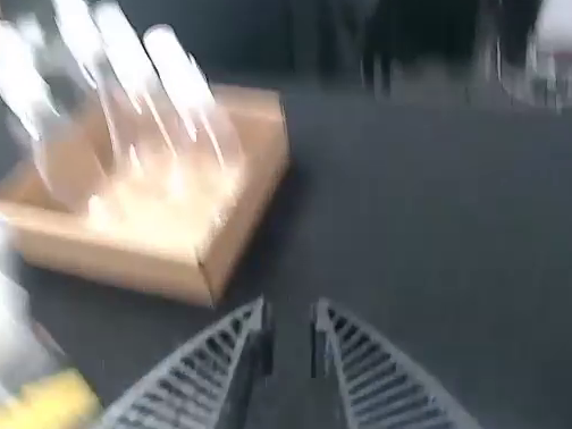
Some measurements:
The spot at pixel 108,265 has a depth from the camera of 32.6 cm.
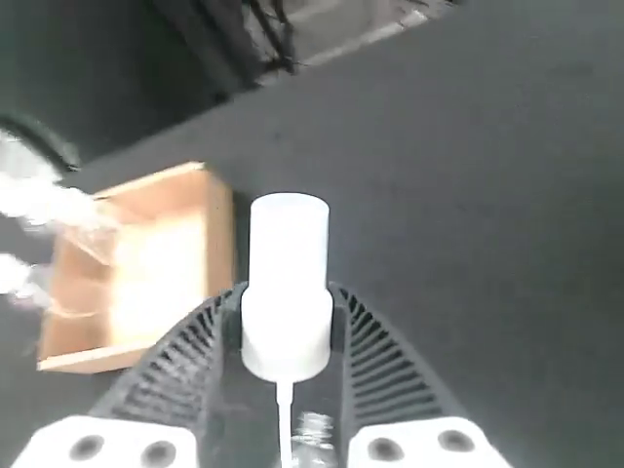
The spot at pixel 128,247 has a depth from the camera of 42.6 cm.
